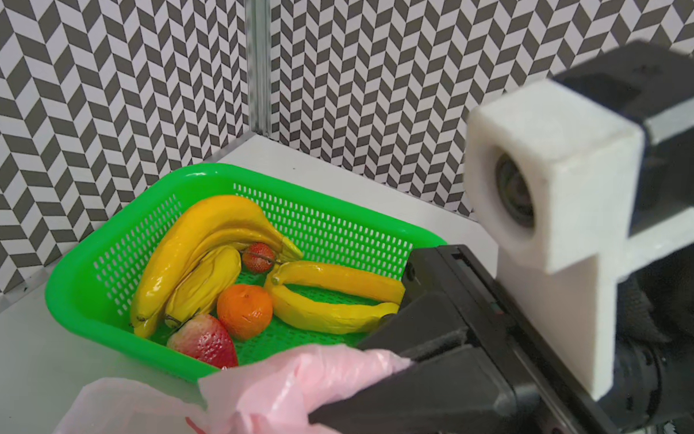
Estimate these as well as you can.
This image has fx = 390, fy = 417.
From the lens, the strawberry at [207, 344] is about 35.6 centimeters away.
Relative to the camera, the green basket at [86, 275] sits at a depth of 35.9 centimeters.
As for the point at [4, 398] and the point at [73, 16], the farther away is the point at [73, 16].
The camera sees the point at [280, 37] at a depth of 69.6 centimeters.
